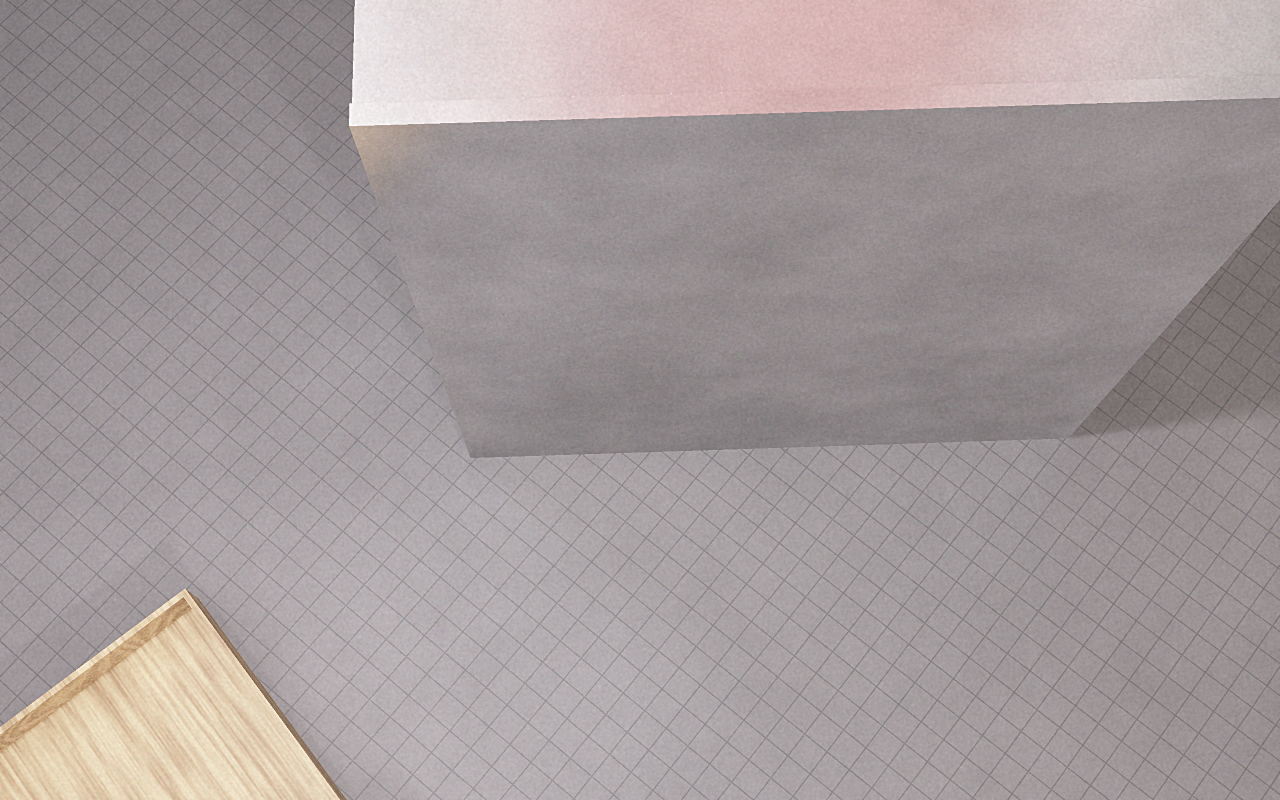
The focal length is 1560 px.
Is pixel 138,637 out past 400 mm from the camera?
yes
I need to know if pixel 999,7 is closer than 900 mm to the camera.
yes
Please tell me the depth of pixel 49,776 as seen from the camera. Report lengths in millimeters.
approx. 612 mm
What's the camera depth reading for pixel 1207,271? Report lengths in millimeters.
approx. 490 mm
Where along the depth axis is pixel 636,753, counting from the camera? Report lengths in millimeters.
approx. 618 mm
How far does pixel 1201,302 lie from the point of view of this shot? Report lengths in millimeters.
approx. 679 mm
I'd like the distance from the camera to pixel 18,794. Report lengths in millimeters.
approx. 610 mm
